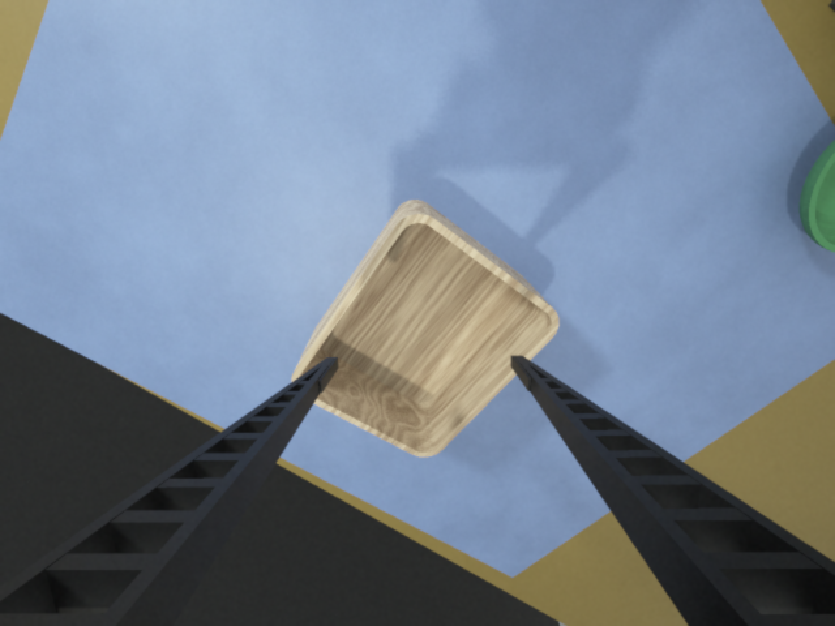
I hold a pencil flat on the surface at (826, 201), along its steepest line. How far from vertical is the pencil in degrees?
90
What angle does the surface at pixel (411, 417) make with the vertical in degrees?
0
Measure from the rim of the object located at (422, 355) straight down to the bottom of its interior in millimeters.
51
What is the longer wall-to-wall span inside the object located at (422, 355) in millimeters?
122
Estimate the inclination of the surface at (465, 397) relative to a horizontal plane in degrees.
90
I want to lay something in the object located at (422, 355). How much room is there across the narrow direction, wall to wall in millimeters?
100
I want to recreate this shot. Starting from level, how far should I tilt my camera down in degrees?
65
